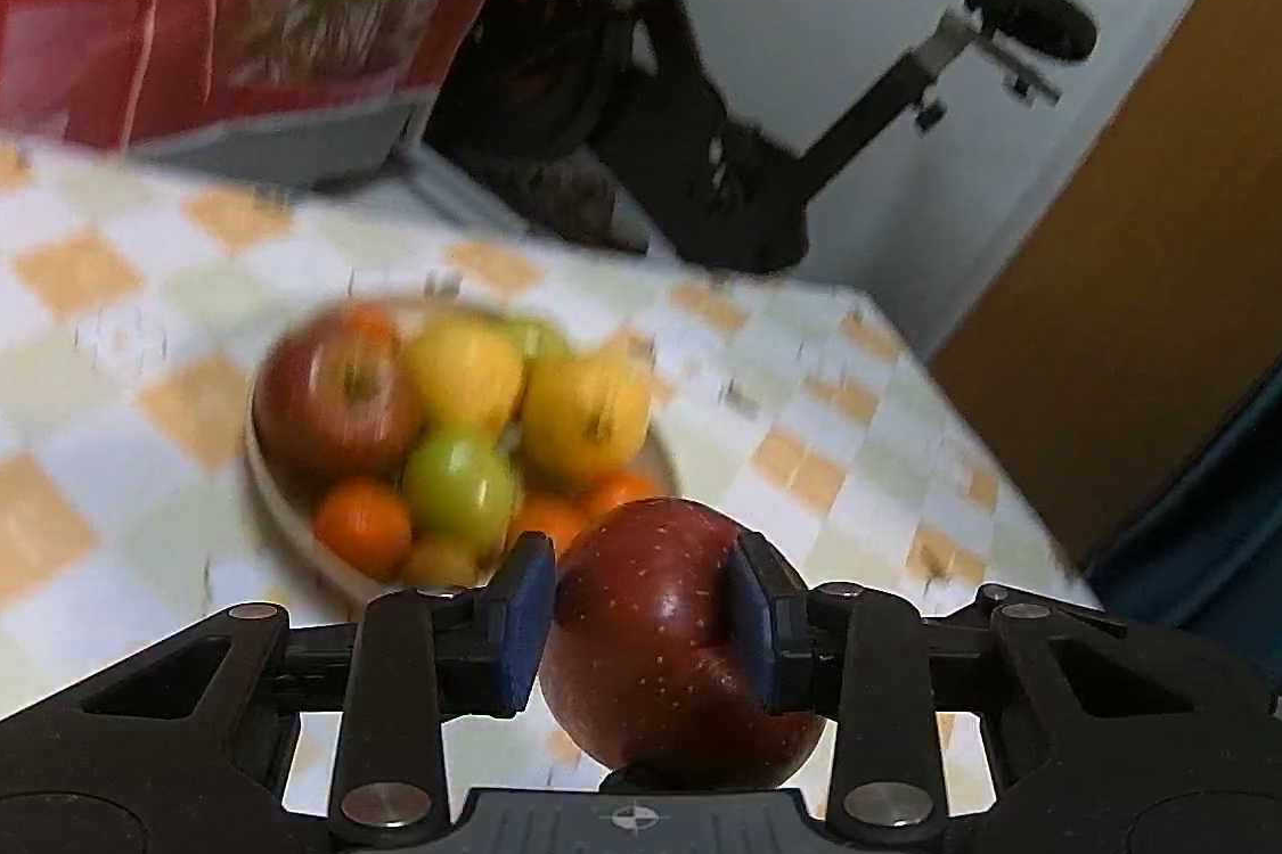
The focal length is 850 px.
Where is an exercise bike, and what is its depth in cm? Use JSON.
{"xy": [549, 79], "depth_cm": 136.9}
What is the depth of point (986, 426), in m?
0.943
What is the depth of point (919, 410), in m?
0.613
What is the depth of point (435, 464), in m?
0.313
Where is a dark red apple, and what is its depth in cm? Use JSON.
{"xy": [334, 408], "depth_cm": 29.9}
